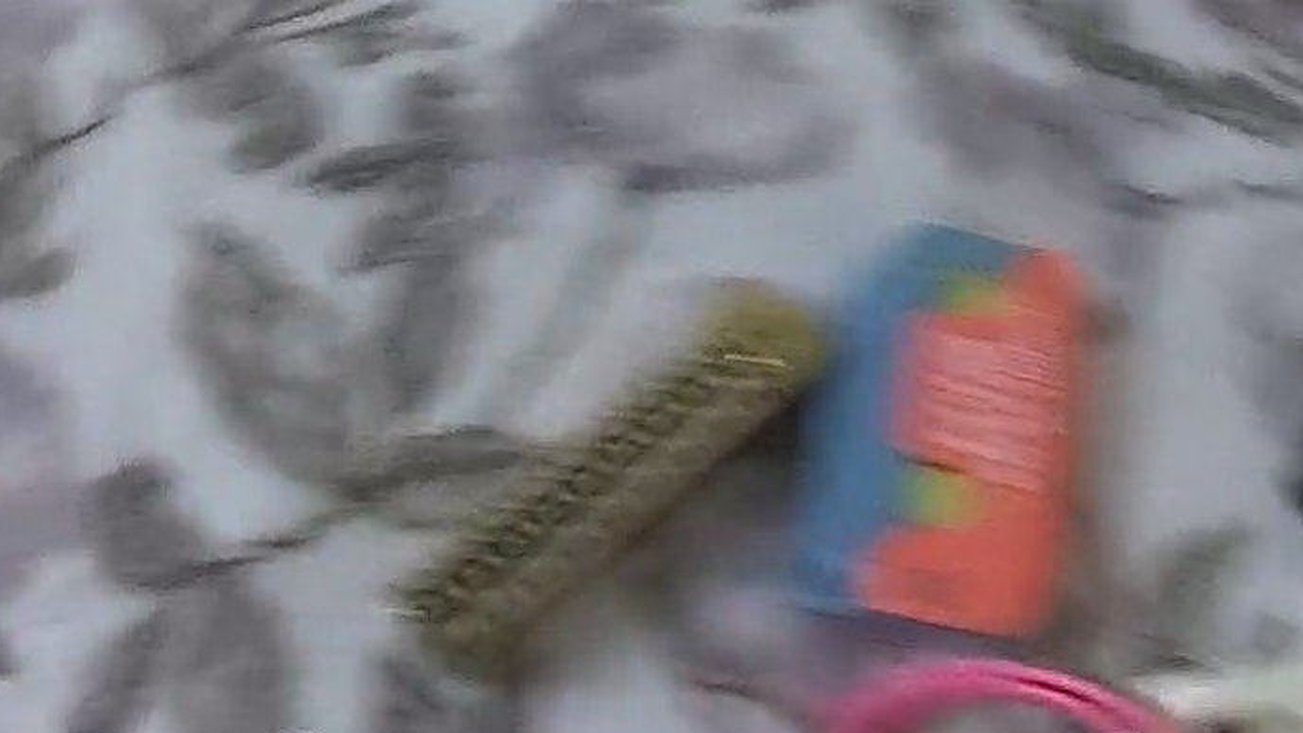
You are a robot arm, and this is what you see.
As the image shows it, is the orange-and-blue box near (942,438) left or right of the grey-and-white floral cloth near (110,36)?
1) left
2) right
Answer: 2) right
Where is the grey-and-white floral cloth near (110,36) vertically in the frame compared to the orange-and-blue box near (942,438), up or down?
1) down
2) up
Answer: 2) up
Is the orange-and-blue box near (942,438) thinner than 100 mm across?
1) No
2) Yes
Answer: 2) Yes
